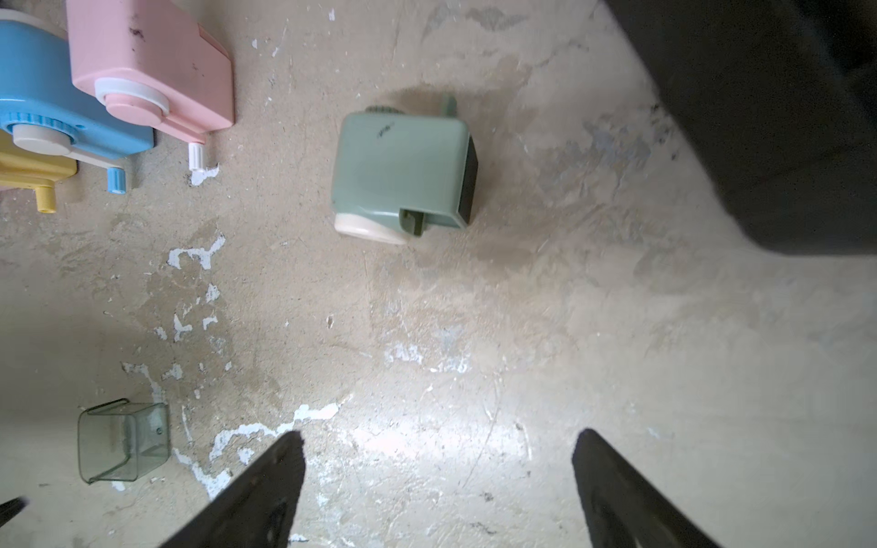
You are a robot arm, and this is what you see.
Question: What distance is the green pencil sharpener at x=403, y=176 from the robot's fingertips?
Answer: Distance is 125 millimetres.

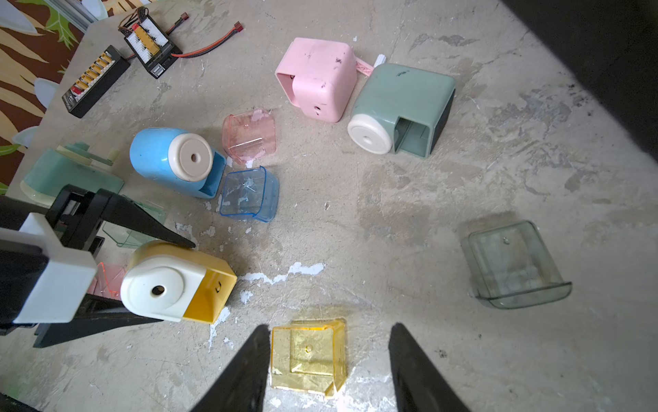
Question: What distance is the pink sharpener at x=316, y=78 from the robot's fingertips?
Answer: Distance is 227 millimetres.

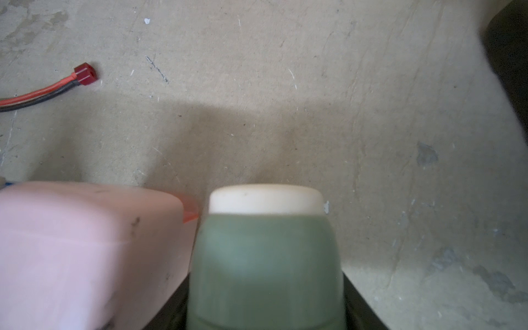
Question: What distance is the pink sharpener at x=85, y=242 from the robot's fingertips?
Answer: Distance is 73 millimetres.

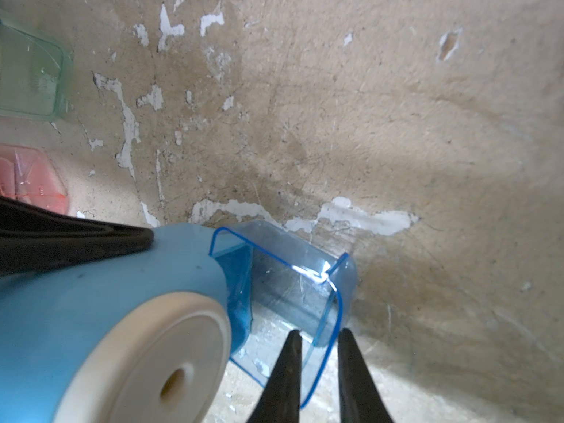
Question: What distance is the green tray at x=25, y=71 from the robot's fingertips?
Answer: Distance is 279 millimetres.

